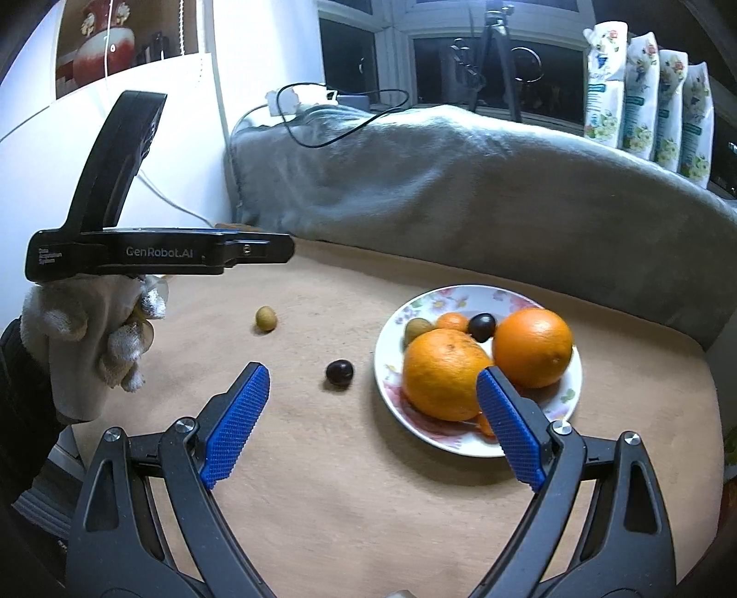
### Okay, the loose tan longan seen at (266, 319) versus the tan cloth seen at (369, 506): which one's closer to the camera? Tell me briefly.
The tan cloth is closer.

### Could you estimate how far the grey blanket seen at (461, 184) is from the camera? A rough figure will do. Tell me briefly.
The depth is 263 millimeters.

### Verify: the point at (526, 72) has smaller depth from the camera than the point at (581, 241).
No.

